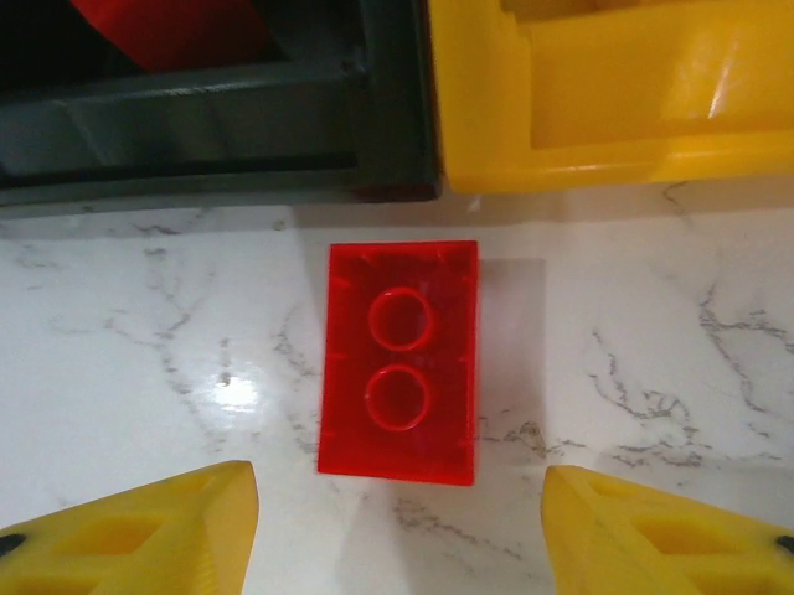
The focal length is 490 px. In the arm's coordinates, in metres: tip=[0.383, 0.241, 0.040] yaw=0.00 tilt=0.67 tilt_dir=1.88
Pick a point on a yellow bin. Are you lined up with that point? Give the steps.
Yellow bin: at (608, 87)
Going straight down, the gripper lands at: (401, 488)
Gap right in the image: about 0.039 m
Gap up in the image: about 0.067 m
Image right, in the arm's axes = (cos(yaw), sin(yaw)) = (cos(0.00), sin(0.00)) = (1.000, 0.000)
Image up, in the arm's axes = (-sin(yaw), cos(yaw)) = (0.000, 1.000)
Move = gap right * image right + gap up * image up = 0.039 * (1.000, 0.000) + 0.067 * (0.000, 1.000) = (0.039, 0.067) m
New position = tip + move = (0.383, 0.241) + (0.039, 0.067) = (0.422, 0.308) m
Distance to move = sqrt(0.039^2 + 0.067^2) = 0.078 m
Lined up (within 0.02 m)? 0.078 >= 0.02, so no
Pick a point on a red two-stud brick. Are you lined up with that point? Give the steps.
Red two-stud brick: at (400, 360)
Going straight down, the gripper lands at: (401, 488)
Gap right in the image: about -0.001 m
Gap up in the image: about 0.025 m
Image right, in the arm's axes = (cos(yaw), sin(yaw)) = (cos(0.00), sin(0.00)) = (1.000, 0.000)
Image up, in the arm's axes = (-sin(yaw), cos(yaw)) = (0.000, 1.000)
Move = gap right * image right + gap up * image up = -0.001 * (1.000, 0.000) + 0.025 * (0.000, 1.000) = (-0.001, 0.025) m
New position = tip + move = (0.383, 0.241) + (-0.001, 0.025) = (0.382, 0.266) m
Distance to move = sqrt((-0.001)^2 + 0.025^2) = 0.025 m
Lined up (within 0.02 m)? 0.025 >= 0.02, so no
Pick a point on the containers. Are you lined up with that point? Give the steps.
Containers: at (397, 138)
Going straight down, the gripper lands at: (401, 488)
Gap right in the image: about 0.003 m
Gap up in the image: about 0.063 m
Image right, in the arm's axes = (cos(yaw), sin(yaw)) = (cos(0.00), sin(0.00)) = (1.000, 0.000)
Image up, in the arm's axes = (-sin(yaw), cos(yaw)) = (0.000, 1.000)
Move = gap right * image right + gap up * image up = 0.003 * (1.000, 0.000) + 0.063 * (0.000, 1.000) = (0.003, 0.063) m
New position = tip + move = (0.383, 0.241) + (0.003, 0.063) = (0.386, 0.304) m
Distance to move = sqrt(0.003^2 + 0.063^2) = 0.063 m
Lined up (within 0.02 m)? 0.063 >= 0.02, so no
